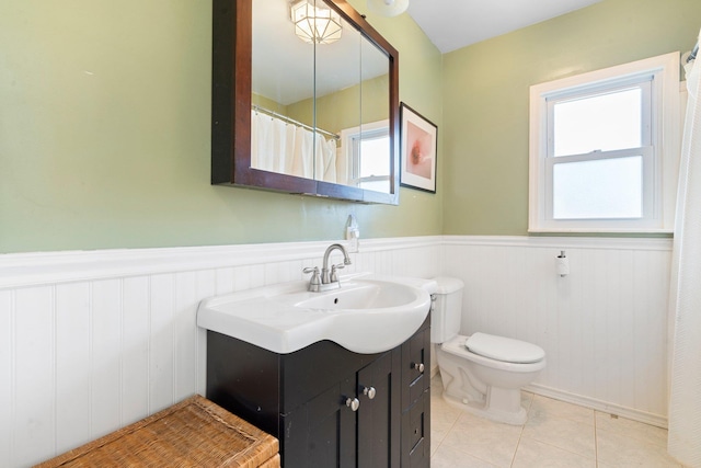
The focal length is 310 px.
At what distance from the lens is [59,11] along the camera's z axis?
25.9 inches

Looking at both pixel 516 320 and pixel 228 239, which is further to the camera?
pixel 516 320

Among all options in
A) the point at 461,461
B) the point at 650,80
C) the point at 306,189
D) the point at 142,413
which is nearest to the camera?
the point at 142,413

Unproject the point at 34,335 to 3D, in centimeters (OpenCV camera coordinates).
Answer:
(-64, 21, 63)

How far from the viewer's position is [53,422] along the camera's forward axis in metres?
0.65

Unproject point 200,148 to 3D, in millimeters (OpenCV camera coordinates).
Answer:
(-431, -246, 888)

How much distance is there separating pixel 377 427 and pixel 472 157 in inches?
75.6

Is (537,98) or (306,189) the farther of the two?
(537,98)

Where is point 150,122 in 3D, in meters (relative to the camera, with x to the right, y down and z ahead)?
(-0.51, -0.29, 0.79)

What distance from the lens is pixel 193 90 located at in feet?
2.87

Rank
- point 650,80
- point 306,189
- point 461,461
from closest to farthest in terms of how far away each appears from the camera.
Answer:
point 306,189 → point 461,461 → point 650,80

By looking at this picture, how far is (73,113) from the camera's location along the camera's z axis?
67 cm

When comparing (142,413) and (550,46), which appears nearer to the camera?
(142,413)

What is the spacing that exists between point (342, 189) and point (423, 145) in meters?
1.09

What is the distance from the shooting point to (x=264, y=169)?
0.95 metres

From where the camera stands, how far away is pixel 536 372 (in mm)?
1630

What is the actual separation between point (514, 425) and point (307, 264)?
1.49 m

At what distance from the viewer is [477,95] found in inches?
87.7

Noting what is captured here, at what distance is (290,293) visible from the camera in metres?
1.09

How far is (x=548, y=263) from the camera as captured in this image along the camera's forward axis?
1.97 m

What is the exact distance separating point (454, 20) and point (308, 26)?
51.9 inches

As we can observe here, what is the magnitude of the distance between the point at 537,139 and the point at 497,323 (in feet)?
4.15

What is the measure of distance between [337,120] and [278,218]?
51cm
